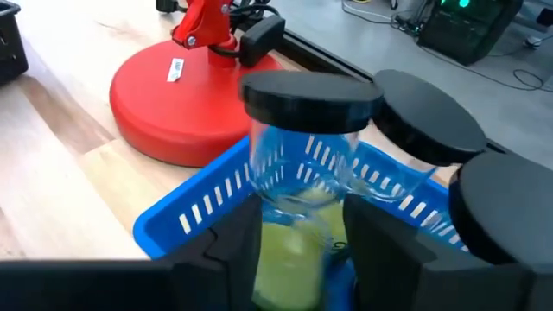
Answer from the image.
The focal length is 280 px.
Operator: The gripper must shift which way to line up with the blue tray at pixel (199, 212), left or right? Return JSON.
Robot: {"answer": "left"}
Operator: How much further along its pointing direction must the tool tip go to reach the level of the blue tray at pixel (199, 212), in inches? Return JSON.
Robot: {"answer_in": 0.7}
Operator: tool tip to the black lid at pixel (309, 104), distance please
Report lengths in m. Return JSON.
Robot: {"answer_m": 0.047}
